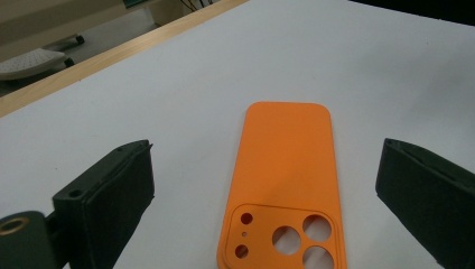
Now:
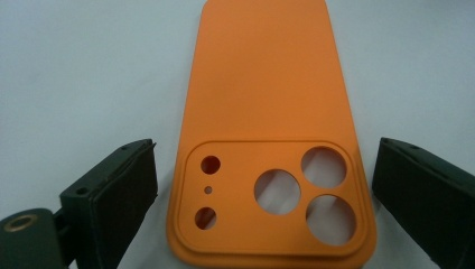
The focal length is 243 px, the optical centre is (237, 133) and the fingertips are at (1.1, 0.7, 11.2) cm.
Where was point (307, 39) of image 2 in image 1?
[314, 137]
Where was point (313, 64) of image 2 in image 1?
[317, 156]
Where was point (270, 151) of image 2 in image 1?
[284, 214]
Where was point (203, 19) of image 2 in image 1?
[248, 115]
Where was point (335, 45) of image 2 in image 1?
[333, 144]
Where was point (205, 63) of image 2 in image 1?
[247, 149]
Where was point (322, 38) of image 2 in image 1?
[324, 138]
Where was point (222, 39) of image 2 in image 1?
[259, 133]
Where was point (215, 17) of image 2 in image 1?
[255, 116]
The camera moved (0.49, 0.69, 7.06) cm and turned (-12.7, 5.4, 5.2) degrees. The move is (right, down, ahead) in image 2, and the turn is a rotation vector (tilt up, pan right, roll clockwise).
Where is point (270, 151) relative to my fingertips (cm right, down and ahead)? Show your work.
Match in image 1: (284, 214)
Lens distortion: small
With the camera's turn undone = (284, 214) rotated by (12.7, -5.4, -5.2) degrees = (263, 153)
Parallax in x = 263 - 270 = -7 px, too small to triangulate
Estimated depth ~ 10.0 cm
Right of the camera = (x - centre x) * depth / focal length = (270 - 237) * 10.0 / 243 = 1.4 cm
Down from the camera = (y - centre y) * depth / focal length = (151 - 133) * 10.0 / 243 = 0.7 cm
Offset = (right, down, depth) - fingertips = (1.4, 0.7, 10.0) - (1.1, 0.7, 11.2) = (0.3, 0.0, -1.2) cm
Between the fingers? yes
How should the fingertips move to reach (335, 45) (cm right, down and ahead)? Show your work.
Match in image 1: (333, 144)
Lens distortion: small
With the camera's turn undone = (333, 144) rotated by (12.7, -5.4, -5.2) degrees = (307, 83)
Parallax in y = 83 - 45 = 38 px
Pixels from centre = 83 - 133 = -50 px
Depth = (focal length * move down - pixels from centre * move ahead) / parallax = (243 * 0.69 - (-50) * 7.06) / 38 = (167.67 - (-353)) / 38 = 520.67 / 38 = 13.7 cm
Right of the camera = (x - centre x) * depth / focal length = (335 - 237) * 13.7 / 243 = 5.5 cm
Down from the camera = (y - centre y) * depth / focal length = (45 - 133) * 13.7 / 243 = -5.0 cm
Offset = (right, down, depth) - fingertips = (5.5, -5.0, 13.7) - (1.1, 0.7, 11.2) = (4.4, -5.7, 2.5) cm
Between the fingers? no
